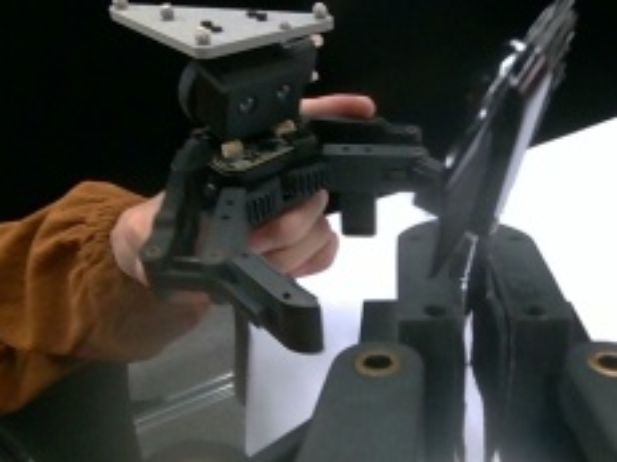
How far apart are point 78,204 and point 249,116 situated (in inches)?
6.21

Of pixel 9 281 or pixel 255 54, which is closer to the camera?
pixel 255 54

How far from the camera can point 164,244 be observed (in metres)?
0.23

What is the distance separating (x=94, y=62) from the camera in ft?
2.88

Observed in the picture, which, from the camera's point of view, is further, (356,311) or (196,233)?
(356,311)

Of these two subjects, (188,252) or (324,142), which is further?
(324,142)

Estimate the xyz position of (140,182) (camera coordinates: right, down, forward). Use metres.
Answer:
(-0.256, -0.075, 0.965)

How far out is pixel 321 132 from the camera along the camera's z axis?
0.934 ft

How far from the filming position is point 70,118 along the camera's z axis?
91.4cm

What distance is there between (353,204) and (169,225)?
94mm

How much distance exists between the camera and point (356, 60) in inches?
34.01

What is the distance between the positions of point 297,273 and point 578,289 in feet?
0.60

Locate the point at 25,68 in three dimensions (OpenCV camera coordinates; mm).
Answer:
(-386, -227, 883)

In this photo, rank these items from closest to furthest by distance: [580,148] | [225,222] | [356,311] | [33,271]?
[225,222] → [33,271] → [356,311] → [580,148]

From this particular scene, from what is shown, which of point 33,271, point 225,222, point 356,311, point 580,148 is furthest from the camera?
point 580,148

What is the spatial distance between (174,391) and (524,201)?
1337mm

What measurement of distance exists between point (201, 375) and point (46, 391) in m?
1.23

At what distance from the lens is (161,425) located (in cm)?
151.1

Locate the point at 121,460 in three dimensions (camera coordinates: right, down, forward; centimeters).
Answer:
(-14.2, 17.9, 48.0)

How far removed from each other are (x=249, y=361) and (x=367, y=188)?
192mm

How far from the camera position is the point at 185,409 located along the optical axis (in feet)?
5.02

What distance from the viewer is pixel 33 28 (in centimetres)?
86.2

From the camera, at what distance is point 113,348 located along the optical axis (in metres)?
0.37
